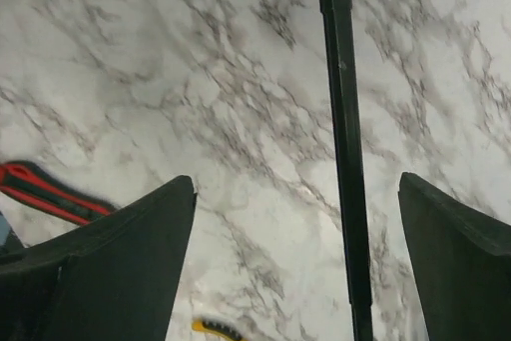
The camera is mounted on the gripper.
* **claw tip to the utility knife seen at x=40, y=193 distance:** 401 mm.
